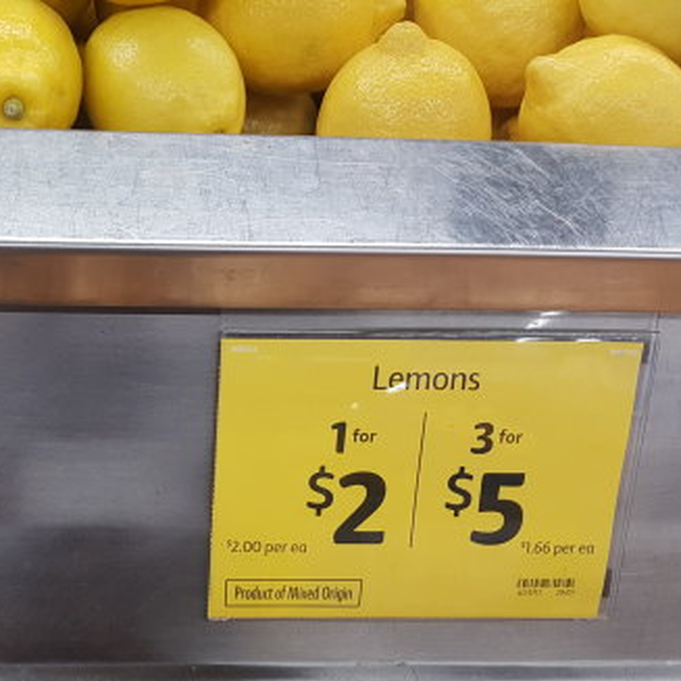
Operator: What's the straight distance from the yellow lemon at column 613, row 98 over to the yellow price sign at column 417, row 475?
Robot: about 7in
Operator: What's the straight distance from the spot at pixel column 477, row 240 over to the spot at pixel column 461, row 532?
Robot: about 4in
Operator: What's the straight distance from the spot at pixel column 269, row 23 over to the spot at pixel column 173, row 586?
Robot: about 9in
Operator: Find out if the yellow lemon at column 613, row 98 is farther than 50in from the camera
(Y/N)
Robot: N
